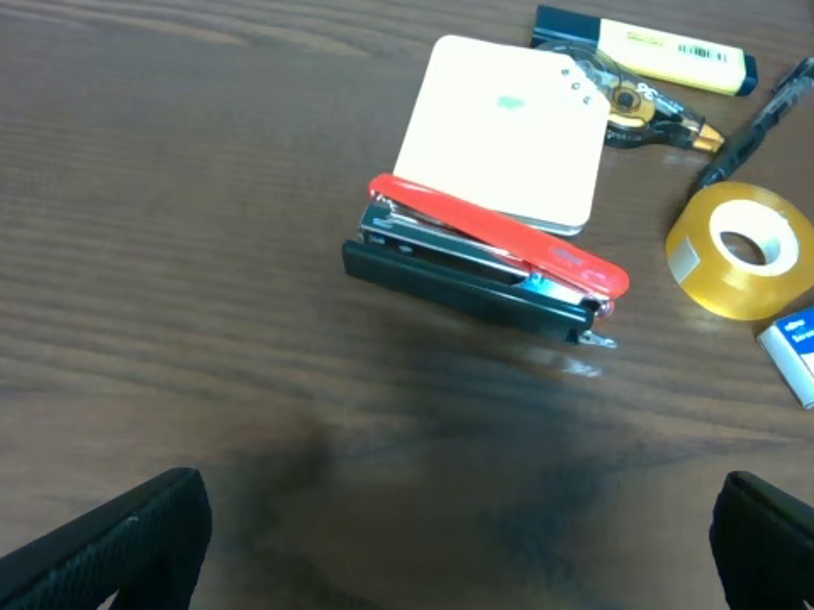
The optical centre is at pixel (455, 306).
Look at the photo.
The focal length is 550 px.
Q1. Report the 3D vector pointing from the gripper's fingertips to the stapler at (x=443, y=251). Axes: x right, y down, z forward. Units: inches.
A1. (-0.2, -2.1, 4.0)

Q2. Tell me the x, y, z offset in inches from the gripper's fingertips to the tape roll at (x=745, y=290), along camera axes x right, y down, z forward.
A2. (4.3, -1.6, 4.3)

